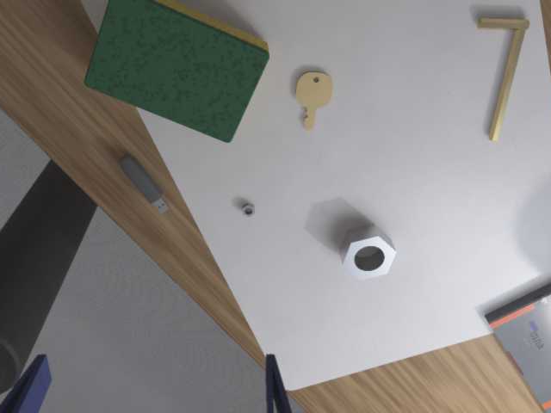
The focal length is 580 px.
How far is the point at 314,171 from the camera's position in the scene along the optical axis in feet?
1.491

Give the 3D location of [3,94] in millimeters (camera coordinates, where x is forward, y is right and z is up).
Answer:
(412, -199, 82)

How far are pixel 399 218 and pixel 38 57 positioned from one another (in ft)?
0.996

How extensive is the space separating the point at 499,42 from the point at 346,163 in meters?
0.136

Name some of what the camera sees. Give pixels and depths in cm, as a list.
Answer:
- hex key (510, 64): 41.5 cm
- sponge (177, 64): 37.6 cm
- nut (250, 212): 46.7 cm
- plug (144, 181): 43.8 cm

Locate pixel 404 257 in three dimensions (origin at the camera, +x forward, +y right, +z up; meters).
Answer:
(0.498, 0.110, -0.044)

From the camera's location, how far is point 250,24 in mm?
397

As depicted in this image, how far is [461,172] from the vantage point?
46.1 cm

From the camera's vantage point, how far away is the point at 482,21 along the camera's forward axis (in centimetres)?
39.9

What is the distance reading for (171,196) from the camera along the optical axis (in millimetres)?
459

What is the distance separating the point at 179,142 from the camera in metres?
0.437

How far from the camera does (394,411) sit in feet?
1.939

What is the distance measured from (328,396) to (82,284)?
1.194 metres

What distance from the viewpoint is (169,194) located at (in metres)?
0.458

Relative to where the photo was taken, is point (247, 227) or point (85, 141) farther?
point (247, 227)

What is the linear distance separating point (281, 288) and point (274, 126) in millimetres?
152

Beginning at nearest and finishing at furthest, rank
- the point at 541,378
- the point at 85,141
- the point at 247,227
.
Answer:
the point at 85,141 < the point at 247,227 < the point at 541,378
